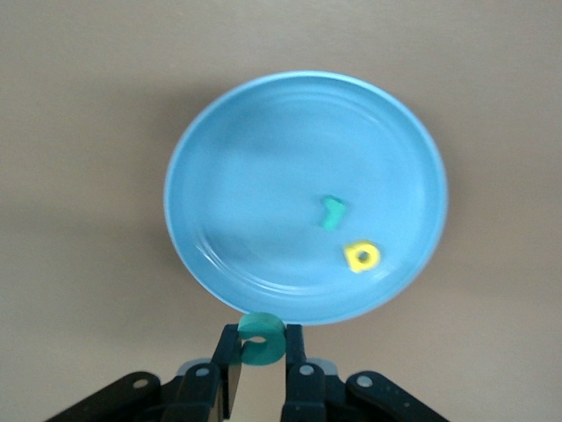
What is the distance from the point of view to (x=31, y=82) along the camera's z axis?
227mm

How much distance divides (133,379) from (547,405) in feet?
1.49

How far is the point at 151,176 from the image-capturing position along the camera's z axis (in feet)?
0.84

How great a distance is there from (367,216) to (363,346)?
14.6 centimetres

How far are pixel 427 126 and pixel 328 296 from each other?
0.15 metres

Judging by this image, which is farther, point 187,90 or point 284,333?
point 187,90

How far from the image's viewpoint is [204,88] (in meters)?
0.23

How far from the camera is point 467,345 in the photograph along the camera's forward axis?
332mm

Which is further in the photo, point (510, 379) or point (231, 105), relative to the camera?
point (510, 379)

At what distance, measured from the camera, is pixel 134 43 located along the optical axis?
216mm

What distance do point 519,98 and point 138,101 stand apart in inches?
10.24

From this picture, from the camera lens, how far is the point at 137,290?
0.998ft

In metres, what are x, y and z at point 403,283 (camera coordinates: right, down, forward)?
(0.093, 0.053, 0.264)

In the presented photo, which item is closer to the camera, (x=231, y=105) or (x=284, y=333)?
(x=284, y=333)

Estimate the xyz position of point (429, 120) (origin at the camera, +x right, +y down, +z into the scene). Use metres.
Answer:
(0.102, -0.066, 0.236)

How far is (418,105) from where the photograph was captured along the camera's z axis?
0.23m

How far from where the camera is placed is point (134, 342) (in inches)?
13.09

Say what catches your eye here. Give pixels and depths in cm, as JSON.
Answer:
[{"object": "blue plate", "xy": [263, 150], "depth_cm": 24.3}]
